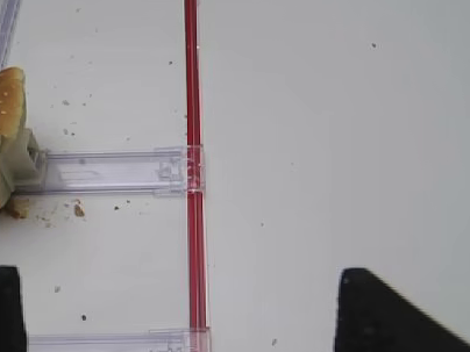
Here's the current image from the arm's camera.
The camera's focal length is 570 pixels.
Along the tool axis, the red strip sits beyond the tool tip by 20.3cm.
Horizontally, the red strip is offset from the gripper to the right.
